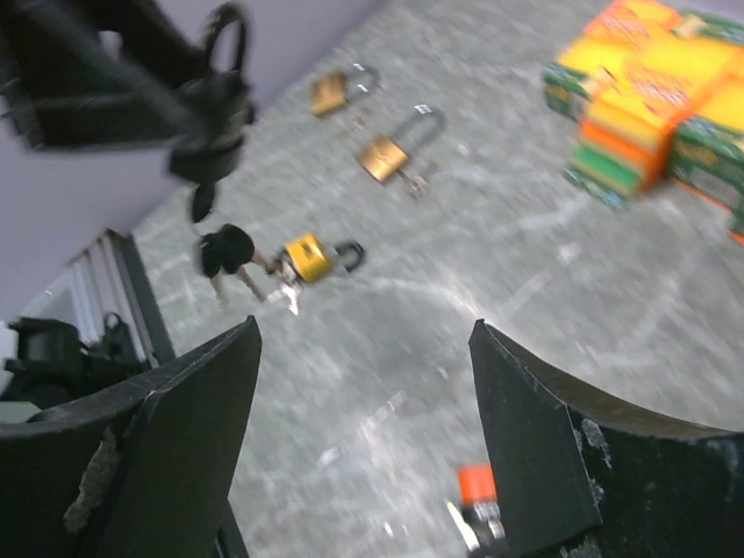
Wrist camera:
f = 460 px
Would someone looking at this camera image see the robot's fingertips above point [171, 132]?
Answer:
No.
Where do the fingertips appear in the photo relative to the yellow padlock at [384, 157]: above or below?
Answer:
Below.
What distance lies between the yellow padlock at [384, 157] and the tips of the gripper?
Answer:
About 0.434m.
